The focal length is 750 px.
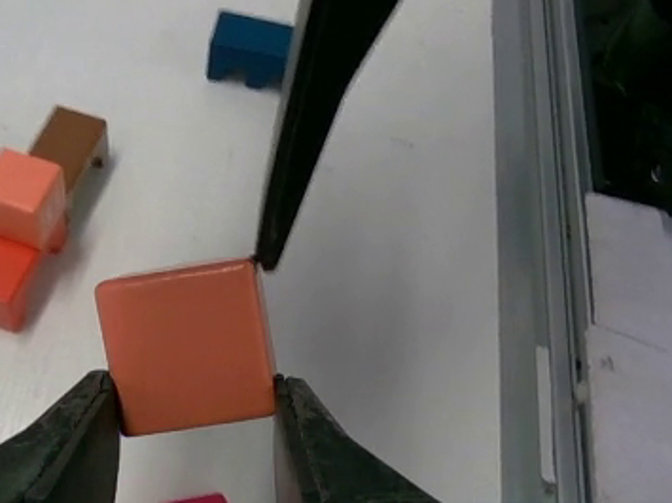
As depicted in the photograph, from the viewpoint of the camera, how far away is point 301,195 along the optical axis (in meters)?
0.14

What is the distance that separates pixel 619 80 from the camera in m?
0.51

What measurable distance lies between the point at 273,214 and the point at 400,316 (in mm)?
256

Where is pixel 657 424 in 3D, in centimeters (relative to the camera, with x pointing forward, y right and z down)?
(38.5, 15.7, 8.6)

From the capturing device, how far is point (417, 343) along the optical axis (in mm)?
386

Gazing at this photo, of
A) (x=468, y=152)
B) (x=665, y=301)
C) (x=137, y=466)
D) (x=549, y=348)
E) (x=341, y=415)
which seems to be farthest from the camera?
(x=468, y=152)

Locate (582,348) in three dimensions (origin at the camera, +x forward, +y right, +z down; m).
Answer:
(0.404, 0.126, 0.051)

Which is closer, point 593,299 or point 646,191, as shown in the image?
point 593,299

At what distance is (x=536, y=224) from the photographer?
453 mm

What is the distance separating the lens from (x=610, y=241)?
1.473 feet

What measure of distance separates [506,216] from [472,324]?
8.2 cm

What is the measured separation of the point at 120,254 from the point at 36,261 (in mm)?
49

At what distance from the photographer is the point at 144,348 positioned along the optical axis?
5.23 inches

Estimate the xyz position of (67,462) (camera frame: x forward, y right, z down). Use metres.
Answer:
(0.090, -0.034, 0.027)

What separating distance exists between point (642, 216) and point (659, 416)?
0.425ft

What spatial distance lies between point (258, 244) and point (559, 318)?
30.2 centimetres

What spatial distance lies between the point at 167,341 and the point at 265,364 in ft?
0.06

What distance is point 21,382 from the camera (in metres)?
0.33

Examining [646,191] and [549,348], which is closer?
[549,348]

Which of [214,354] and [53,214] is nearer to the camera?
[214,354]

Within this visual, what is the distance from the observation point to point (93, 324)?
13.78 inches

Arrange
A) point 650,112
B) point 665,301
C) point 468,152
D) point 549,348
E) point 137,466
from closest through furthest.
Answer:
point 137,466
point 549,348
point 665,301
point 468,152
point 650,112

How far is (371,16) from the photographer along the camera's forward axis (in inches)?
4.74
